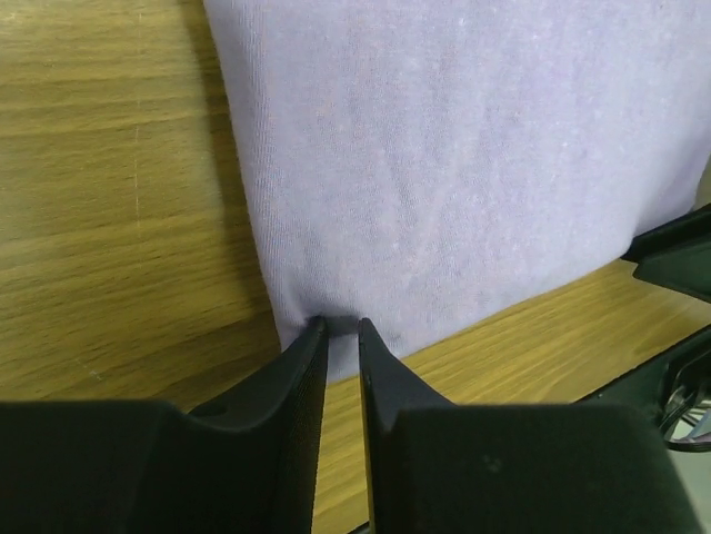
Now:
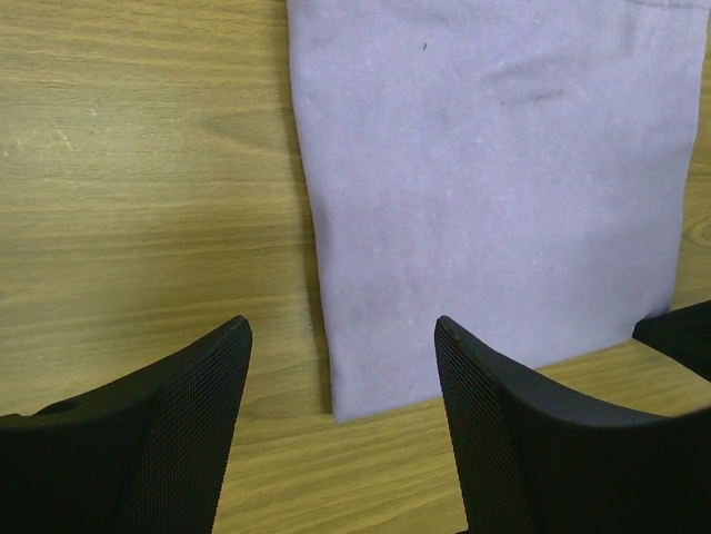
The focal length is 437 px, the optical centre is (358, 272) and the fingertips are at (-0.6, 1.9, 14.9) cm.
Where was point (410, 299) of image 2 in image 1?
[398, 210]
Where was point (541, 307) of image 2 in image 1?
[568, 211]
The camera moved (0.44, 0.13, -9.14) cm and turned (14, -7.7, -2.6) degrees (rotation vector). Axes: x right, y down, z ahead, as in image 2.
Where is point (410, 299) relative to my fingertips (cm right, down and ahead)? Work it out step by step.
Same point in image 1: (398, 210)
Lens distortion: small
With the camera's turn undone = (398, 210) rotated by (-14, 7.7, 2.6) degrees = (459, 321)
Disparity in x = 459 - 410 = 49 px
Pixels from centre = 459 - 358 = 101 px
Depth = (focal length * move right - pixels from centre * move ahead) / disparity = (437 * 0.44 - 101 * (-9.14)) / 49 = (192.28 - (-923.14)) / 49 = 1115.42 / 49 = 22.8 cm
Right of the camera = (x - centre x) * depth / focal length = (410 - 358) * 22.8 / 437 = 2.7 cm
Down from the camera = (y - centre y) * depth / focal length = (299 - 272) * 22.8 / 437 = 1.4 cm
Offset = (right, down, depth) - fingertips = (2.7, 1.4, 22.8) - (-0.6, 1.9, 14.9) = (3.3, -0.5, 7.9) cm
Would the fingertips close on that exact spot? no
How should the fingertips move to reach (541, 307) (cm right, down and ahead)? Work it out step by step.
Same point in image 1: (568, 211)
Lens distortion: small
With the camera's turn undone = (568, 211) rotated by (-14, 7.7, 2.6) degrees = (646, 330)
Disparity in x = 646 - 541 = 105 px
Pixels from centre = 646 - 358 = 288 px
Depth = (focal length * move right - pixels from centre * move ahead) / disparity = (437 * 0.44 - 288 * (-9.14)) / 105 = (192.28 - (-2632.32)) / 105 = 2824.6 / 105 = 26.9 cm
Right of the camera = (x - centre x) * depth / focal length = (541 - 358) * 26.9 / 437 = 11.3 cm
Down from the camera = (y - centre y) * depth / focal length = (307 - 272) * 26.9 / 437 = 2.2 cm
Offset = (right, down, depth) - fingertips = (11.3, 2.2, 26.9) - (-0.6, 1.9, 14.9) = (11.9, 0.3, 12.0) cm
Would the fingertips close on that exact spot? no
